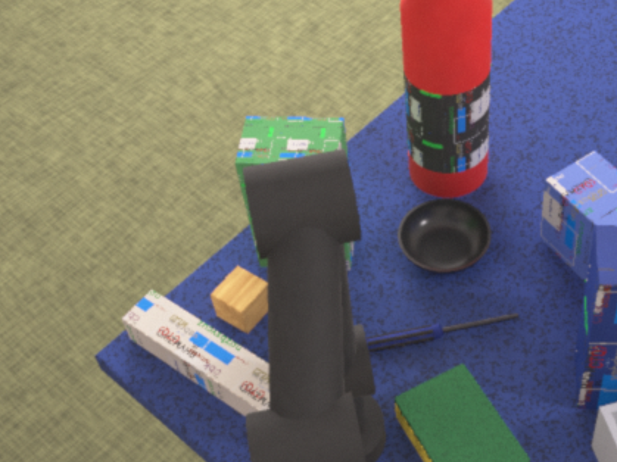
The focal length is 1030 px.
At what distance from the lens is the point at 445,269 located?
3.376 feet

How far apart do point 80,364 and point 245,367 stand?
0.985 meters

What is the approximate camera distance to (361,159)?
1.171 meters

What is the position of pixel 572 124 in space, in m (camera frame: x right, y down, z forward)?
(0.303, -0.123, 1.169)

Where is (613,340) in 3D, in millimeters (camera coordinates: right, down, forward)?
(254, 92, 850)

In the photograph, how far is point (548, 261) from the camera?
1052 mm

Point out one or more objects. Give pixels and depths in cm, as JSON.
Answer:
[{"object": "box", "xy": [199, 353], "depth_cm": 98.6}, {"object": "block", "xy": [242, 299], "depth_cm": 101.9}, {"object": "bowl", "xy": [443, 236], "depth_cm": 108.3}, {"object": "screwdriver", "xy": [424, 334], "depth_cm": 99.8}]

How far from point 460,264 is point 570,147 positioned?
0.210 meters

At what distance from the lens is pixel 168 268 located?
2001mm

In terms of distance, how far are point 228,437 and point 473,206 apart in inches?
13.61

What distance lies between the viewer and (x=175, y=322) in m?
1.012

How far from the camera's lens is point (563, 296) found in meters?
1.023

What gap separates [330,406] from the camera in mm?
602

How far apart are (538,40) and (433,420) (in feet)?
1.844

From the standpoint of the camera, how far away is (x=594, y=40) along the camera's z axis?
1.254 metres
